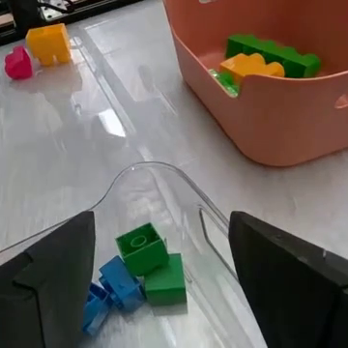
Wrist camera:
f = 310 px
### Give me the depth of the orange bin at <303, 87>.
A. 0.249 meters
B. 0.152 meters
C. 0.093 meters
A

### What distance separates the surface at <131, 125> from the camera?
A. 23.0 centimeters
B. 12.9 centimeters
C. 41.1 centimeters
C

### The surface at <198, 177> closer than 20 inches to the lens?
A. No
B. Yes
B

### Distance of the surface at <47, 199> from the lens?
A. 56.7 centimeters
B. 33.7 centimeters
B

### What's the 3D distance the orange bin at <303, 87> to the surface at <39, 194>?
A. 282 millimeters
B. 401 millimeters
A

